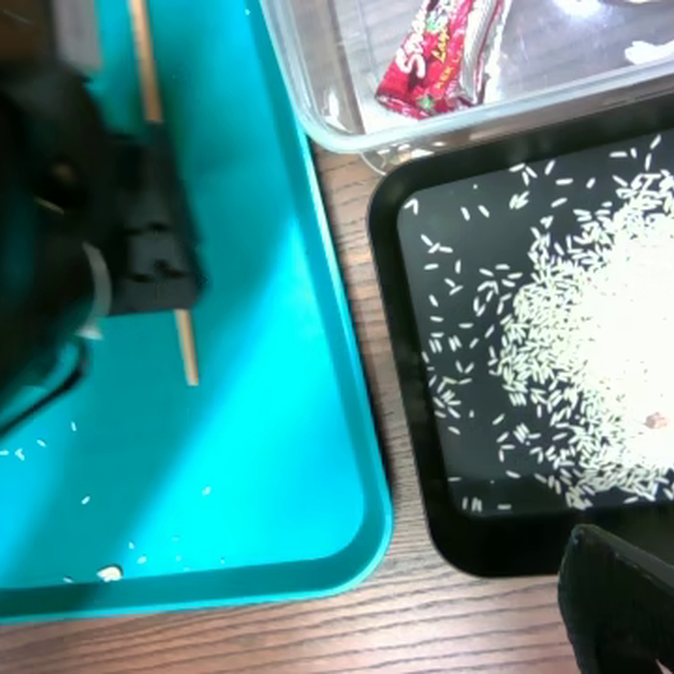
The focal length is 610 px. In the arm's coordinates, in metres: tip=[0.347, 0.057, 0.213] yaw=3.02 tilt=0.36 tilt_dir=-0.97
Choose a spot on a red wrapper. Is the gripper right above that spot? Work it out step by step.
Red wrapper: pixel (442, 45)
Going straight down, the gripper lands at: (374, 336)
Gap right in the picture ≈ 0.025 m
Gap up in the picture ≈ 0.130 m
Picture right, in the arm's axes = (cos(yaw), sin(yaw)) = (cos(3.02), sin(3.02)) = (-0.993, 0.121)
Picture up, in the arm's axes = (-sin(yaw), cos(yaw)) = (-0.121, -0.993)
Move = gap right · picture right + gap up · picture up = 0.025 · (-0.993, 0.121) + 0.130 · (-0.121, -0.993) = (-0.041, -0.126) m
Target = tip + move = (0.347, 0.057) + (-0.041, -0.126) = (0.306, -0.069) m
Distance to move = √((-0.041)² + (-0.126)²) = 0.133 m
Lined up (within 0.02 m)? 0.133 ≥ 0.02, so no
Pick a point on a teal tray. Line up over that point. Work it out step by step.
Teal tray: pixel (293, 431)
Going straight down, the gripper lands at: (374, 336)
Gap right in the picture ≈ -0.041 m
Gap up in the picture ≈ -0.052 m
Picture right, in the arm's axes = (cos(yaw), sin(yaw)) = (cos(3.02), sin(3.02)) = (-0.993, 0.121)
Picture up, in the arm's axes = (-sin(yaw), cos(yaw)) = (-0.121, -0.993)
Move = gap right · picture right + gap up · picture up = -0.041 · (-0.993, 0.121) + (-0.052) · (-0.121, -0.993) = (0.047, 0.047) m
Target = tip + move = (0.347, 0.057) + (0.047, 0.047) = (0.394, 0.104) m
Distance to move = √(0.047² + 0.047²) = 0.066 m
Lined up before moving (within 0.02 m)? 0.066 ≥ 0.02, so no
